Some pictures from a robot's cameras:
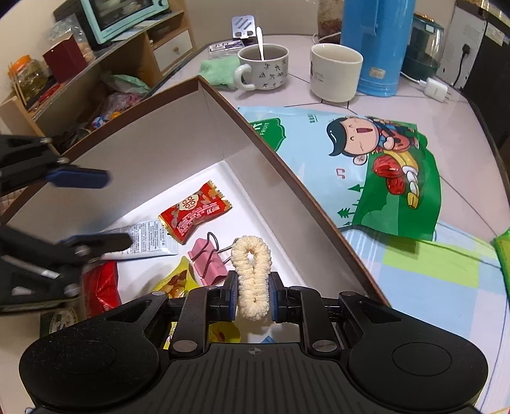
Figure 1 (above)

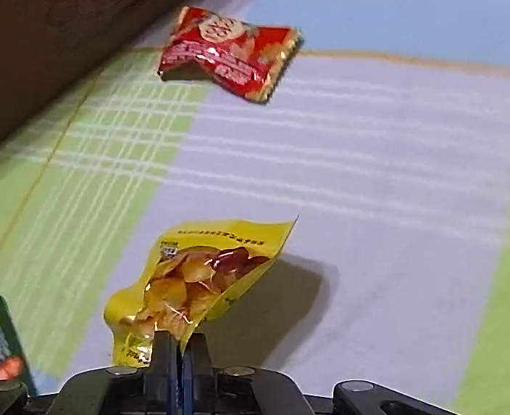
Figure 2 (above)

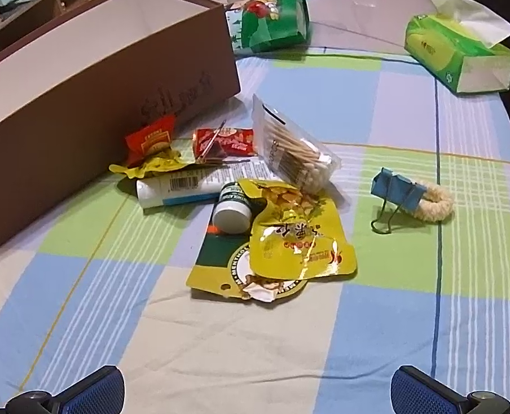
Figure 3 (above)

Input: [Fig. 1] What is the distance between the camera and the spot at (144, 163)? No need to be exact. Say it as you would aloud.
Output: eight inches
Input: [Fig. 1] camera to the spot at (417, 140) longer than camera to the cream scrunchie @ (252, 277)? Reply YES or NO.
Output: YES
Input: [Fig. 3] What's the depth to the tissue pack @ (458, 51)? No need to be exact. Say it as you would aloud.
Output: seventeen inches
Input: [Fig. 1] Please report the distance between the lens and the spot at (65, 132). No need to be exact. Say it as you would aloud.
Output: thirty inches
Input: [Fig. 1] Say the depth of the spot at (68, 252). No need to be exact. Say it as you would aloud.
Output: four inches
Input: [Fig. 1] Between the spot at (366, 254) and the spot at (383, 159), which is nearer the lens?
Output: the spot at (383, 159)
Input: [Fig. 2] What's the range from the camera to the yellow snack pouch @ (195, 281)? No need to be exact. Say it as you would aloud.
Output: six inches
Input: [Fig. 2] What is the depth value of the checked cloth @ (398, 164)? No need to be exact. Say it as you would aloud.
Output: eight inches
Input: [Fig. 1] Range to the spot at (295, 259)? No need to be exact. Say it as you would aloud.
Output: eight inches
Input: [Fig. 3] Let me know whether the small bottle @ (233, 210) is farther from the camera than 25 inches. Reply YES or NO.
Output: NO
